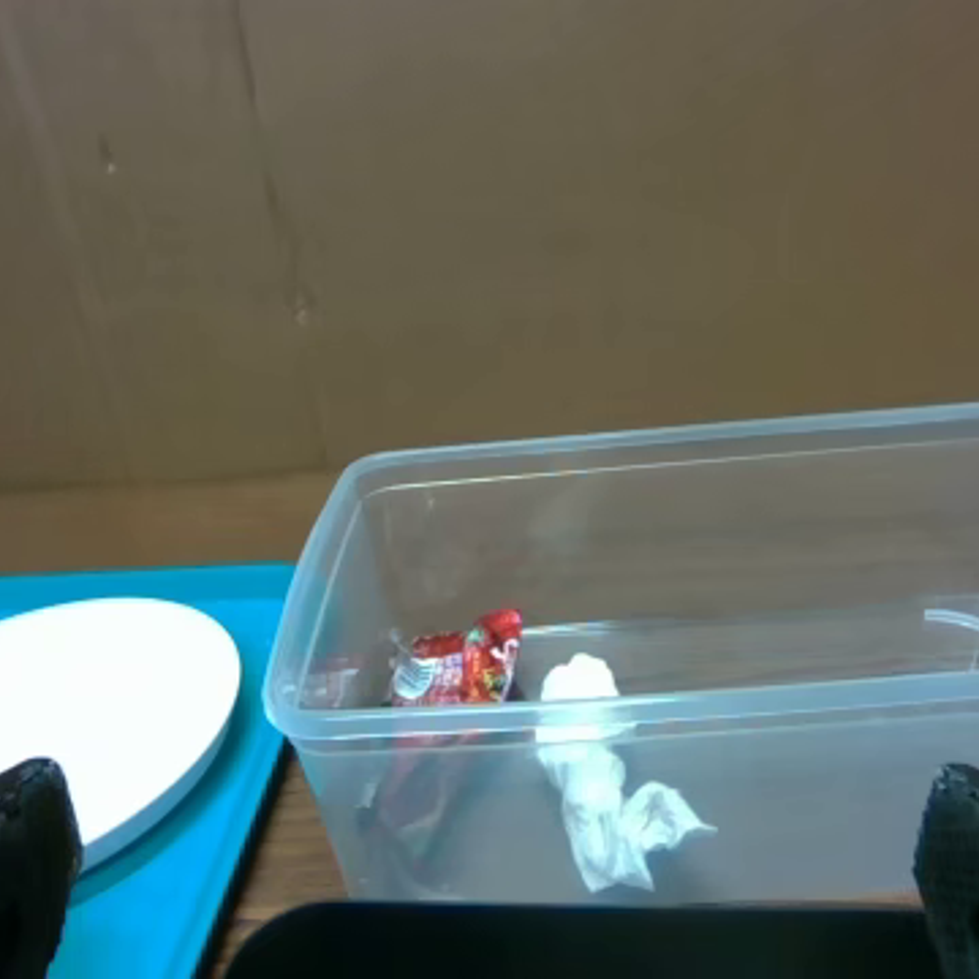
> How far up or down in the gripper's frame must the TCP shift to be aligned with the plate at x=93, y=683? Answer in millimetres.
192 mm down
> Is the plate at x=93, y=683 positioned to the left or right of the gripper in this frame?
left
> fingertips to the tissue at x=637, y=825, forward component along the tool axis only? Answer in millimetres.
138 mm
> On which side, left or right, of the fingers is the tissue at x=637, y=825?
right
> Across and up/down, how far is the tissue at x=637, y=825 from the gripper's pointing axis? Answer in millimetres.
45 mm to the right / 142 mm down
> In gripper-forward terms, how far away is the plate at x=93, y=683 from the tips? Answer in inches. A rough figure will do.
11 in
